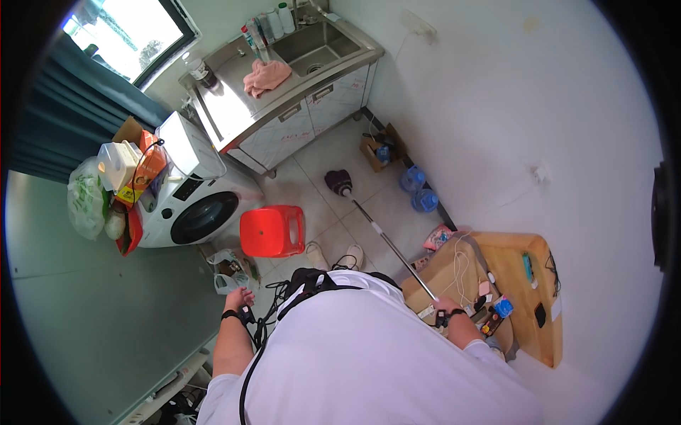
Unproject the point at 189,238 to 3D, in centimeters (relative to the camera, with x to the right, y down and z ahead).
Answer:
(-82.9, 12.6, 101.3)

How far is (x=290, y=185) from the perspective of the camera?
1459mm

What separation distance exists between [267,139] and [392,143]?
77.1 centimetres

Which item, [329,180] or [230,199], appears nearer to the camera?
[230,199]

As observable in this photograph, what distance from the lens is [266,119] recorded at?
0.796 meters

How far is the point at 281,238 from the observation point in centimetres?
106.9

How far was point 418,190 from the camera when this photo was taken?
132.7cm

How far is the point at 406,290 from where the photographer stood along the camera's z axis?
1.104 m

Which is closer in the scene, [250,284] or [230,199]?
[230,199]

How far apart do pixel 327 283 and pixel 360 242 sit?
3.168ft

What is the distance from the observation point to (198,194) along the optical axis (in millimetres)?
817

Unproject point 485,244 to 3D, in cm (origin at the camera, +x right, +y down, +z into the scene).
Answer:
(76.0, 14.6, 92.2)

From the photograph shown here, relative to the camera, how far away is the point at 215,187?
0.889 metres

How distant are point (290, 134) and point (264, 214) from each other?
1.421ft

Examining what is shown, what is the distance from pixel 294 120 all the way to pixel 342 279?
792mm

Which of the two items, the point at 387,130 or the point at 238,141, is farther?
the point at 387,130

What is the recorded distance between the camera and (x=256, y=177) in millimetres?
1423

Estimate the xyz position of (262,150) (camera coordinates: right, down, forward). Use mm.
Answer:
(-370, -328, 999)

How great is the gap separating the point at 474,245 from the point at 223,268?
1.521 meters

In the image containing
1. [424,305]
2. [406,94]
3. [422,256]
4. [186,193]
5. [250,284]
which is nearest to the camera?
[186,193]

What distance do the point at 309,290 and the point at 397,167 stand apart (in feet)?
3.847

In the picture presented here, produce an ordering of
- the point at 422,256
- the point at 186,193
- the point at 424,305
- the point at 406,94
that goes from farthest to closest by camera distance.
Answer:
the point at 422,256 > the point at 424,305 > the point at 406,94 > the point at 186,193

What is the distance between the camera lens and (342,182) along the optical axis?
137.9 centimetres
